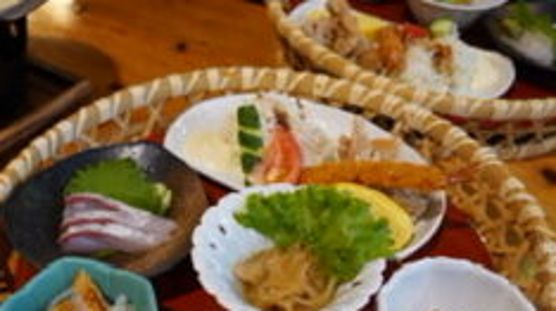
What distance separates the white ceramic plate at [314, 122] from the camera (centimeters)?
About 57.7 centimeters from the camera.
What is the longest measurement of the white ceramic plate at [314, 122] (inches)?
It measures roughly 8.6 inches.
